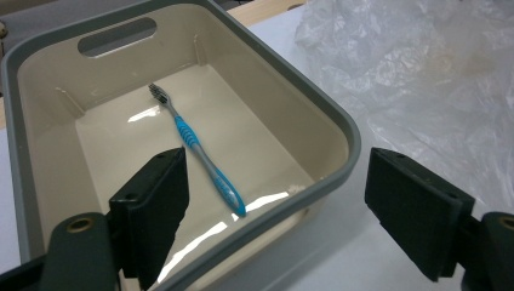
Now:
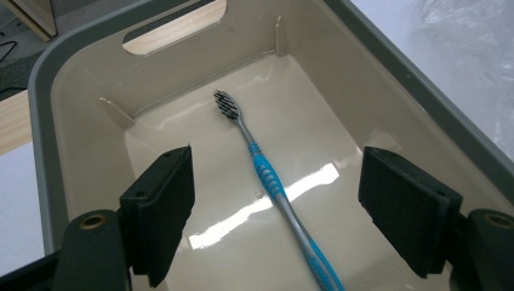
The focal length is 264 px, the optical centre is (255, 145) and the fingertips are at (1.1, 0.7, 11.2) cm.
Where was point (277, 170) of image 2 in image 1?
[195, 132]
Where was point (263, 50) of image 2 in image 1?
[188, 61]
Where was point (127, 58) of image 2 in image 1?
[81, 59]
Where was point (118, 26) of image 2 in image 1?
[74, 32]
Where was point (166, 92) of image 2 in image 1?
[112, 90]
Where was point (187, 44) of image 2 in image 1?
[128, 51]
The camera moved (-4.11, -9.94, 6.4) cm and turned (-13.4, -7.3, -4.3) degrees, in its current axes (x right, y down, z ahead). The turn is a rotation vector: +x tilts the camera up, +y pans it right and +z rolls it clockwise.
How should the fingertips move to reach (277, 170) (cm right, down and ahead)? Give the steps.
In image 1: (195, 132)
Lens distortion: small
With the camera's turn undone = (195, 132) rotated by (13.4, 7.3, 4.3) degrees = (231, 66)
Parallax in y = 66 - 170 = -104 px
Pixels from centre = 66 - 145 = -79 px
Depth = (focal length × move down - pixels from centre × move ahead) / parallax = (264 × (-9.94) - (-79) × 6.4) / (-104) = (-2624.16 - (-505.6)) / (-104) = -2118.56 / (-104) = 20.4 cm
Right of the camera = (x - centre x) × depth / focal length = (277 - 255) × 20.4 / 264 = 1.7 cm
Down from the camera = (y - centre y) × depth / focal length = (170 - 145) × 20.4 / 264 = 1.9 cm
Offset = (right, down, depth) - fingertips = (1.7, 1.9, 20.4) - (1.1, 0.7, 11.2) = (0.6, 1.2, 9.2) cm
Between the fingers? no
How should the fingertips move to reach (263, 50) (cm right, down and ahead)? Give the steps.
In image 1: (188, 61)
Lens distortion: small
With the camera's turn undone = (188, 61) rotated by (13.4, 7.3, 4.3) degrees = (227, -15)
Parallax in y = -15 - 50 = -65 px
Pixels from centre = -15 - 145 = -160 px
Depth = (focal length × move down - pixels from centre × move ahead) / parallax = (264 × (-9.94) - (-160) × 6.4) / (-65) = (-2624.16 - (-1024)) / (-65) = -1600.16 / (-65) = 24.6 cm
Right of the camera = (x - centre x) × depth / focal length = (263 - 255) × 24.6 / 264 = 0.7 cm
Down from the camera = (y - centre y) × depth / focal length = (50 - 145) × 24.6 / 264 = -8.9 cm
Offset = (right, down, depth) - fingertips = (0.7, -8.9, 24.6) - (1.1, 0.7, 11.2) = (-0.4, -9.6, 13.4) cm
Between the fingers? no
